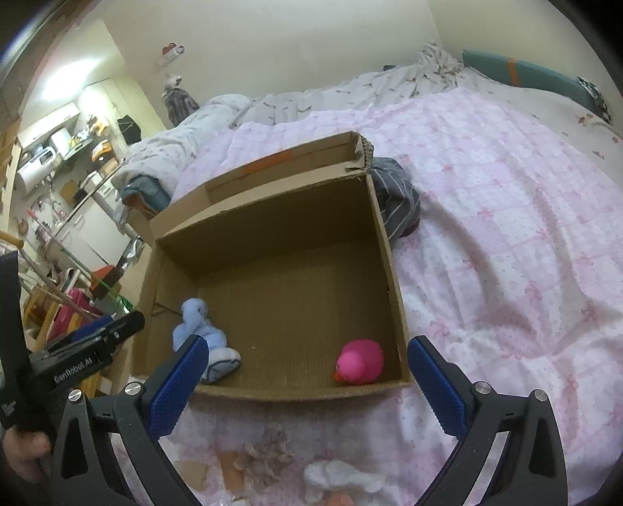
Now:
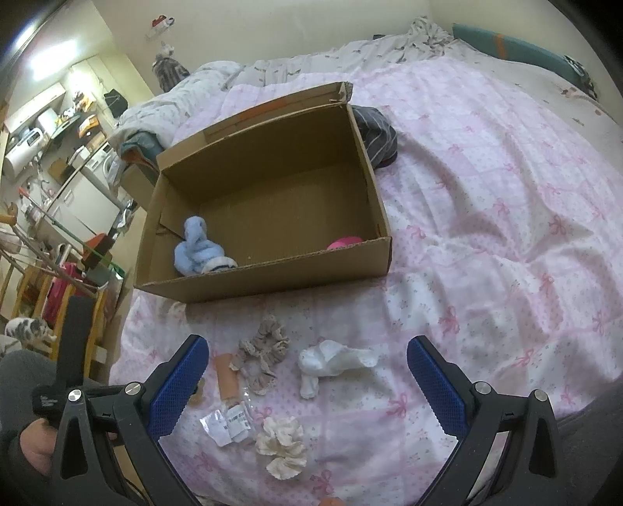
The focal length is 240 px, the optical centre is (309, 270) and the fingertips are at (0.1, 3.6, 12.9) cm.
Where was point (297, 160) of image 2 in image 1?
[308, 236]
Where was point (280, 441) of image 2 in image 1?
out of view
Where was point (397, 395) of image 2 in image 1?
out of view
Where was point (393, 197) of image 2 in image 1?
[416, 283]
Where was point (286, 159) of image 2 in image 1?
[295, 234]
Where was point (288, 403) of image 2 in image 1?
[293, 502]
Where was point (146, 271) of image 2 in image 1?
[143, 360]
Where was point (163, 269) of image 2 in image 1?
[161, 354]
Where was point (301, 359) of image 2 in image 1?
[306, 475]
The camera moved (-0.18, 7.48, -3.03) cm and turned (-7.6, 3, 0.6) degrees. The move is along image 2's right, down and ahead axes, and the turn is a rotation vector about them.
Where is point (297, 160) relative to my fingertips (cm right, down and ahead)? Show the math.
Same point in image 1: (308, 236)
Lens distortion: too large to triangulate
Depth by eye ≈ 31.1 cm
Right of the camera ≈ -1.6 cm
Down from the camera ≈ -15.4 cm
Offset = (right, down, depth) − fingertips = (-1.6, -15.4, 31.1) − (0.1, 3.6, 12.9) = (-1.7, -19.0, 18.2) cm
Between the fingers? no
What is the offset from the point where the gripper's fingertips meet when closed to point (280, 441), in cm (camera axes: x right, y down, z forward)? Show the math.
Same point in image 1: out of view, so can't triangulate
Depth by eye ≈ 14.6 cm
Right of the camera ≈ -2.2 cm
Down from the camera ≈ 12.9 cm
Offset = (right, down, depth) − fingertips = (-2.2, 12.9, 14.6) − (0.1, 3.6, 12.9) = (-2.3, 9.3, 1.7) cm
Between the fingers? no
